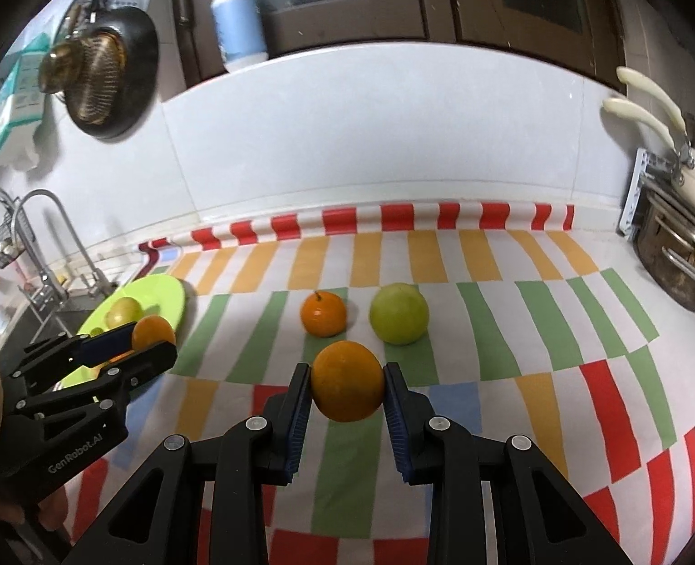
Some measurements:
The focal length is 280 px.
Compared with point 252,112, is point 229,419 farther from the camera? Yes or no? no
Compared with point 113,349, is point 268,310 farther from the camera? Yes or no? yes
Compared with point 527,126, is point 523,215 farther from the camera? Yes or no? yes
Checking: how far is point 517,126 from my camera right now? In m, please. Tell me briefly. Close to 0.273 m.
